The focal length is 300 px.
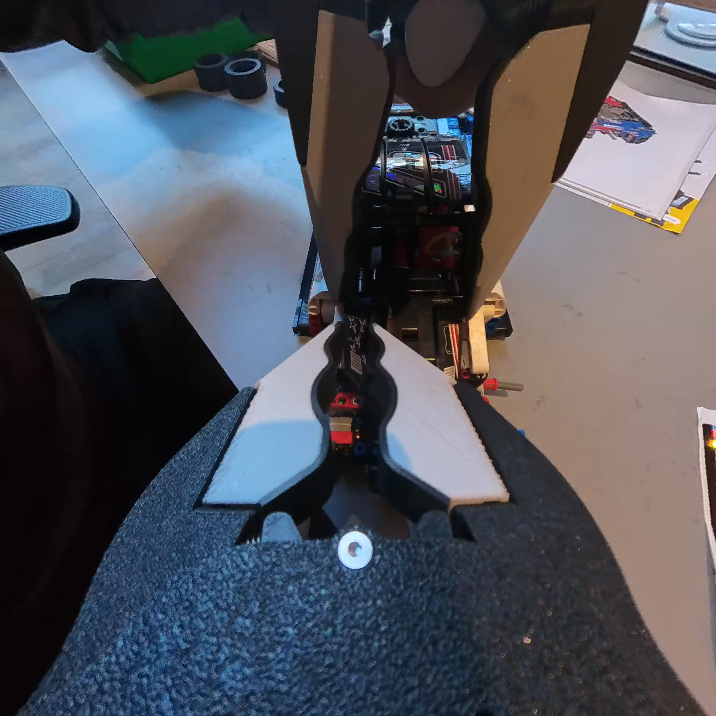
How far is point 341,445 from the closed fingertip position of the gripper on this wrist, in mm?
60

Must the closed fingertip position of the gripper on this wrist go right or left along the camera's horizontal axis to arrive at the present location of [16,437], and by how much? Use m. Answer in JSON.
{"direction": "left", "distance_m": 0.196}

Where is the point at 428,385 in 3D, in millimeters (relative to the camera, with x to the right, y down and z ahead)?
(23, 9, 97)

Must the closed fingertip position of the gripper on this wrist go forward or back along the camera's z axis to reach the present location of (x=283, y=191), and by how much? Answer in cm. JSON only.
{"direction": "forward", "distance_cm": 12.4}

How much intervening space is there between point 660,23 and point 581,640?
0.702 metres

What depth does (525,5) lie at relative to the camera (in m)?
0.085

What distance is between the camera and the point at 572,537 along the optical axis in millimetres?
58

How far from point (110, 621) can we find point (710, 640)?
225 mm

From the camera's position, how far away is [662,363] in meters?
0.190

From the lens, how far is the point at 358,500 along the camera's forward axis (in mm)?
161

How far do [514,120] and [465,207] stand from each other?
2.55 inches

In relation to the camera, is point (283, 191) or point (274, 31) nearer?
point (274, 31)

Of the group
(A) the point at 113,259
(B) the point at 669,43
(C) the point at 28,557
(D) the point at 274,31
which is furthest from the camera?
(A) the point at 113,259

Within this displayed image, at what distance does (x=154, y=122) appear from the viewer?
1.103 feet

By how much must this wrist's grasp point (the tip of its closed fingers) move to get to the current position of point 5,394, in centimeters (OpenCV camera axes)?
(-19.7, 3.5, 1.6)

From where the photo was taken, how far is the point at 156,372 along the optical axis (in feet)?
1.069

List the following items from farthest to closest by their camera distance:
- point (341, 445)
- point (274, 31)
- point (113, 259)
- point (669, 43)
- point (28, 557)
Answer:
point (113, 259) > point (669, 43) > point (28, 557) > point (341, 445) > point (274, 31)

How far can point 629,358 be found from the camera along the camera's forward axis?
192mm

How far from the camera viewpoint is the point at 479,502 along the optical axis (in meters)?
0.064

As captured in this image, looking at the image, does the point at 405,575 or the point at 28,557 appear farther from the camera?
the point at 28,557

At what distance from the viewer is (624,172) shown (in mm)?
272

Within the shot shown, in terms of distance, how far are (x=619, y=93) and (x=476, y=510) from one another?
0.488m

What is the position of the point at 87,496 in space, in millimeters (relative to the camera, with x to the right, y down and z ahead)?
(-201, 102, 223)

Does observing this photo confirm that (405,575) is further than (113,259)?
No

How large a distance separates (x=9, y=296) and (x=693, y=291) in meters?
0.453

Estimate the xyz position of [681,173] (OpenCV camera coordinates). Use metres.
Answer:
(0.290, -0.165, 0.269)

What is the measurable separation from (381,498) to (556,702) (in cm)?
12.9
